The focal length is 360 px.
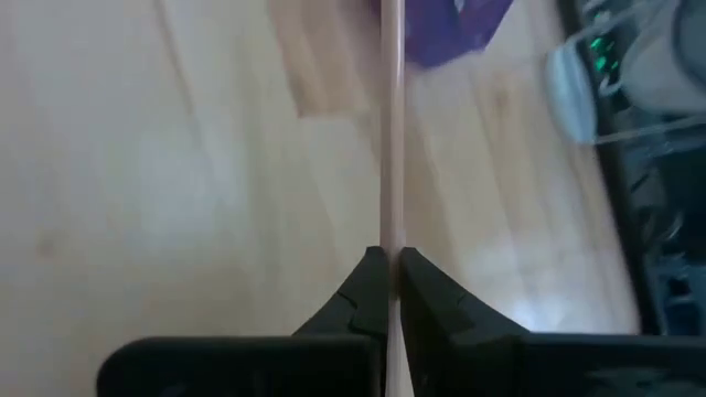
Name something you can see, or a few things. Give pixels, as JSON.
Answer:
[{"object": "orange pencil", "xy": [388, 131]}]

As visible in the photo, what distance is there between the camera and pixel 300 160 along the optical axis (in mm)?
153

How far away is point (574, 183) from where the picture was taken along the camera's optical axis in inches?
14.11

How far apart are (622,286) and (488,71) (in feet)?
1.027

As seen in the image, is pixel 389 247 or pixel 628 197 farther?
pixel 628 197

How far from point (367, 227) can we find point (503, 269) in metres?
0.126

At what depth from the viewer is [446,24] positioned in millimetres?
179

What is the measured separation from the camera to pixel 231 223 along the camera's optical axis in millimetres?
129

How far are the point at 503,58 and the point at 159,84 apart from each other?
0.894ft

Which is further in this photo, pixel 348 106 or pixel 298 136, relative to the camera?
pixel 348 106

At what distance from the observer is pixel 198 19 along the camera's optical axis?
13.3 centimetres

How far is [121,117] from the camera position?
11.2cm

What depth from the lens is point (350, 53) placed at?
0.183 metres

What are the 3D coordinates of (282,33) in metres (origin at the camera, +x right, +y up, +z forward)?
(-0.031, 0.074, 0.157)

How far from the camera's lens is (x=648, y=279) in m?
0.420

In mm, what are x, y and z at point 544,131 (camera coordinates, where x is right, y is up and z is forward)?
(176, 64, 330)

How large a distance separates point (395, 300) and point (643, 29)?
38.5 cm

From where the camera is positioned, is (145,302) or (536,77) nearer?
(145,302)
